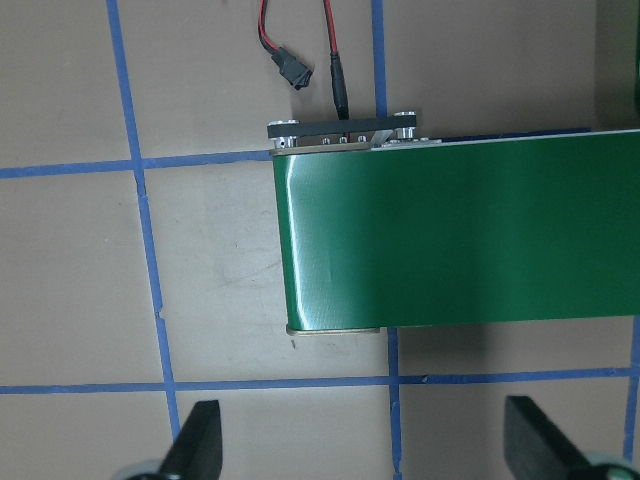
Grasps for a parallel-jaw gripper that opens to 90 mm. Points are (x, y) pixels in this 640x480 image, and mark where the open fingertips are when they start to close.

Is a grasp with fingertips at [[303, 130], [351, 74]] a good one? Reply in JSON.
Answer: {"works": false, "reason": "misses"}

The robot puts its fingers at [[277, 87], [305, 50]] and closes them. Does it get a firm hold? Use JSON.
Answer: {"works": true}

